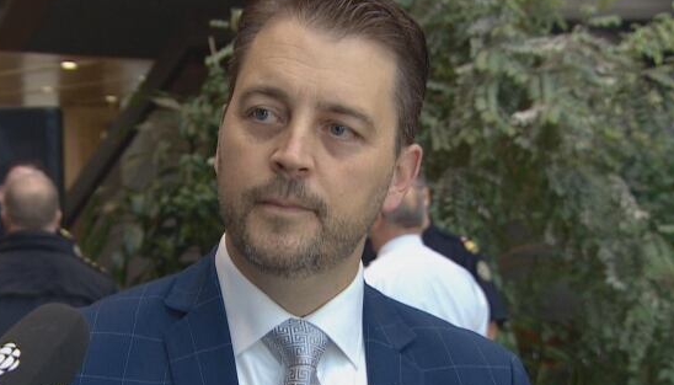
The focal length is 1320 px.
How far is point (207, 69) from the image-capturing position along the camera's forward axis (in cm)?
1101

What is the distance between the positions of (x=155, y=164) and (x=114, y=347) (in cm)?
782

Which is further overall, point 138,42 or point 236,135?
point 138,42

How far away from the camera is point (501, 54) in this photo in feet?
22.1

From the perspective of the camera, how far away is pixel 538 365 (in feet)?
25.6

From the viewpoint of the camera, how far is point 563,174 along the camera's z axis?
6.91 metres

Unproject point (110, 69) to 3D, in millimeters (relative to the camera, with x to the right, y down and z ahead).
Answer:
(-2211, -1200, 12769)

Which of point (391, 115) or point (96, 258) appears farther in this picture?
point (96, 258)

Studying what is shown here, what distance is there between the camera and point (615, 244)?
694cm

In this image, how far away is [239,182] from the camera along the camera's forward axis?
1518 millimetres

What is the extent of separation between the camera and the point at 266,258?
4.96ft

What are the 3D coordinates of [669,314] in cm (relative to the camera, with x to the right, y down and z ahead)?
(173, 63, 691)

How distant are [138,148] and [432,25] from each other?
4.96 m

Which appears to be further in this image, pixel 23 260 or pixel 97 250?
pixel 97 250

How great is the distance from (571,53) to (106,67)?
6.76 meters

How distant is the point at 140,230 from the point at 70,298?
343 cm

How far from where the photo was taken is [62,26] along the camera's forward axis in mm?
10246

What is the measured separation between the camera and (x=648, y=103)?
7219 mm

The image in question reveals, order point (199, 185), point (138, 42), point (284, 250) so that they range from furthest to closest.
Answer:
point (138, 42)
point (199, 185)
point (284, 250)

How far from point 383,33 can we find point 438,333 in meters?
0.40

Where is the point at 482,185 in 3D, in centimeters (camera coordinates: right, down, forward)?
(77, -4, 702)

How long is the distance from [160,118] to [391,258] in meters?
4.63

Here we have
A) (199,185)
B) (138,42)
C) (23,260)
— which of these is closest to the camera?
(23,260)
